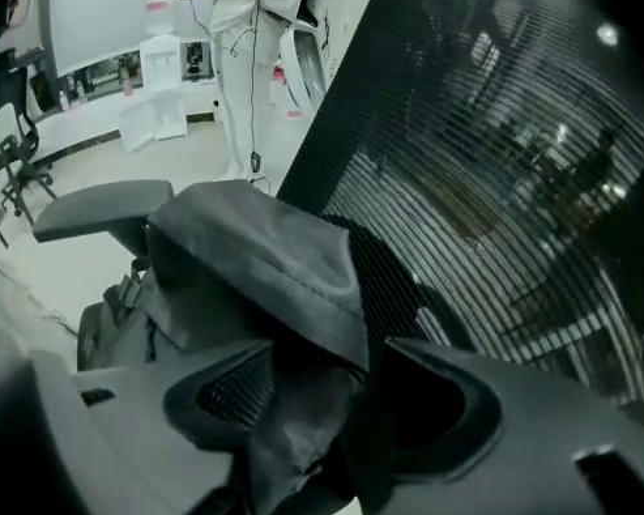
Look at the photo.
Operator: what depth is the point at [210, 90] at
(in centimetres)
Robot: Approximately 140.3 centimetres
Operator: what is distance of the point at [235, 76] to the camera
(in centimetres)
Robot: Approximately 70.1 centimetres
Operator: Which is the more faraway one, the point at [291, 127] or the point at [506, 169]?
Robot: The point at [291, 127]
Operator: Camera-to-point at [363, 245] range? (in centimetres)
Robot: Approximately 15.9 centimetres
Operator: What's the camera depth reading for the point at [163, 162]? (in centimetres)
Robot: Approximately 118.6 centimetres
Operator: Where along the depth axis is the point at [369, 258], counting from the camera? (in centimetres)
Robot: Approximately 15.6 centimetres
